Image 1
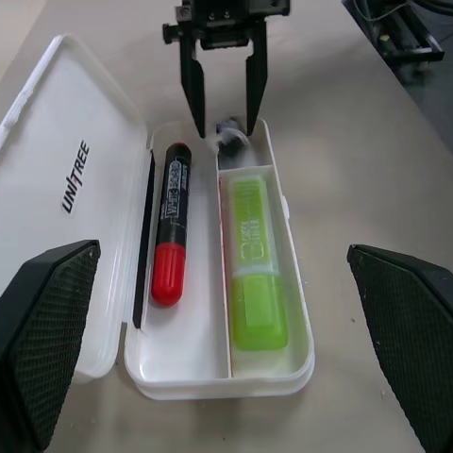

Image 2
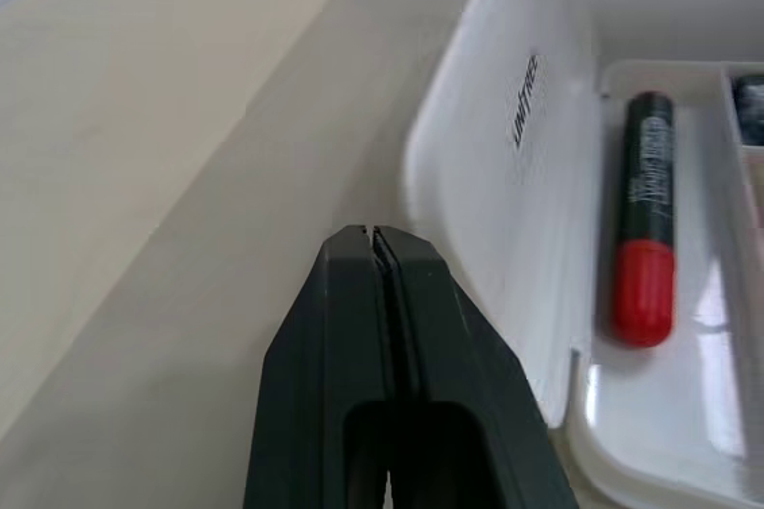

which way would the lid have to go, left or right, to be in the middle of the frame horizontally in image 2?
left
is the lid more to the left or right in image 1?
left
